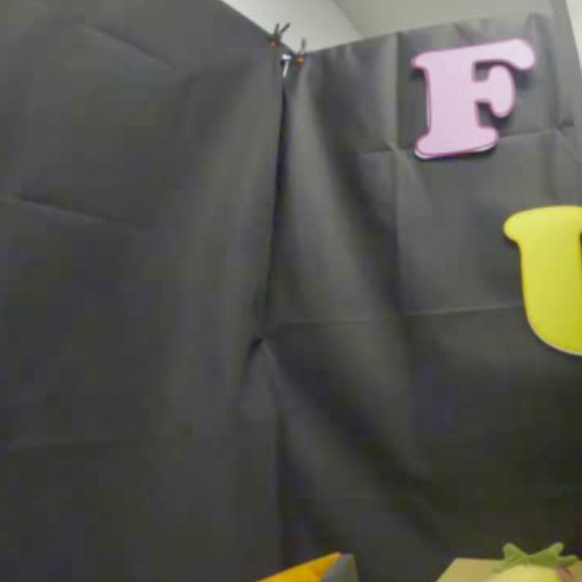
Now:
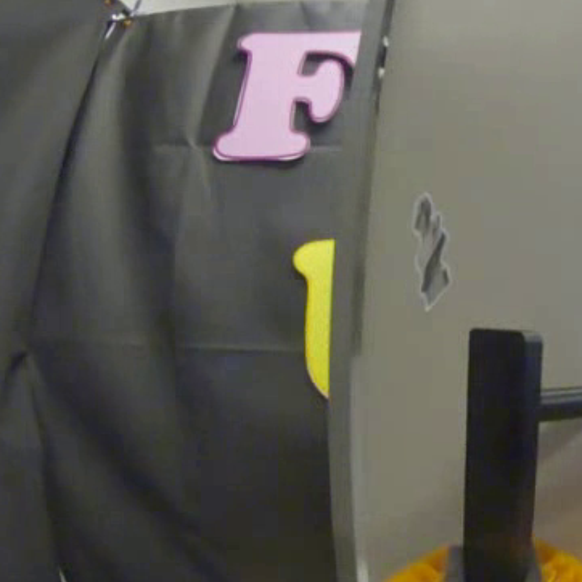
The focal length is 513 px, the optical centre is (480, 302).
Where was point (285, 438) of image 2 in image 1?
[512, 386]
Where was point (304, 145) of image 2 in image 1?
[493, 137]
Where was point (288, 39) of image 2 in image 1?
[455, 53]
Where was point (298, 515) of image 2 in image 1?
[525, 461]
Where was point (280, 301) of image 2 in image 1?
[497, 265]
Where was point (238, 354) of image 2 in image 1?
[465, 315]
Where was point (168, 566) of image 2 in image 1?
[392, 527]
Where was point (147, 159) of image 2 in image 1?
[355, 165]
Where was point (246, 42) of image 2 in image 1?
[419, 61]
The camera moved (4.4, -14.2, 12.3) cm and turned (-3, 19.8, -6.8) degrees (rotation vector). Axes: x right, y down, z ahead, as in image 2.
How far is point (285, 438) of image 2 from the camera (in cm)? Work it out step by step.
Same point in image 1: (512, 386)
Lens distortion: too large to triangulate
Depth ≈ 79.1 cm
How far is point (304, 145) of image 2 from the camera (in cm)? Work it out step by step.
Same point in image 1: (493, 137)
Lens distortion: too large to triangulate
Depth ≈ 82.0 cm
